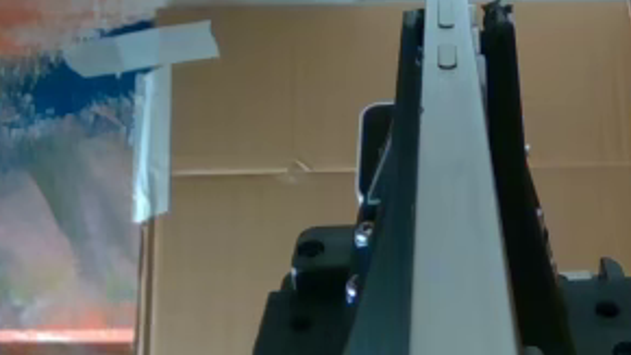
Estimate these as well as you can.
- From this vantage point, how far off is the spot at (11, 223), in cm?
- 90.1 cm.
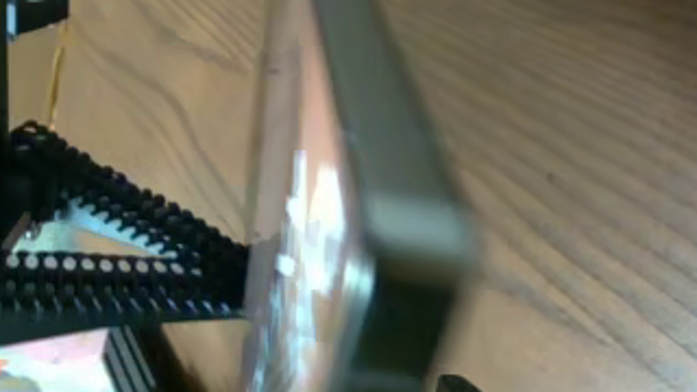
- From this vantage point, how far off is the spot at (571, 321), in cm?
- 22.3 cm.
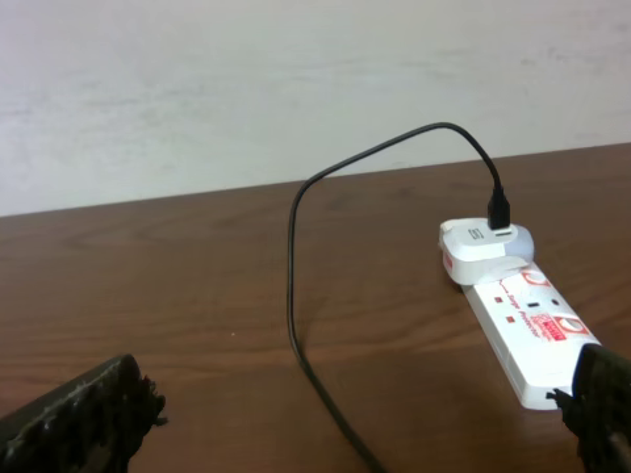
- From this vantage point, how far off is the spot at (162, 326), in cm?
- 38.6 cm.
